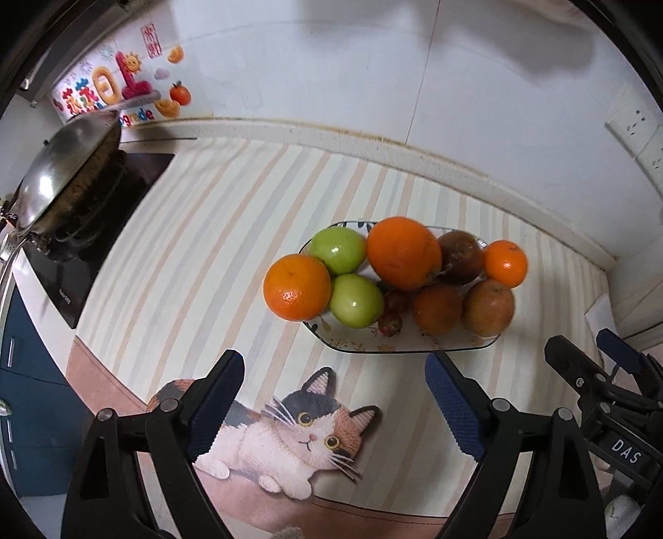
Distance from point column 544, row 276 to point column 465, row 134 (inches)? 10.4
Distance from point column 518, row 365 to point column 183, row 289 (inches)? 18.5
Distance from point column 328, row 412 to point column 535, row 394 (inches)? 11.5
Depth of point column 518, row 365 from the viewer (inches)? 10.5
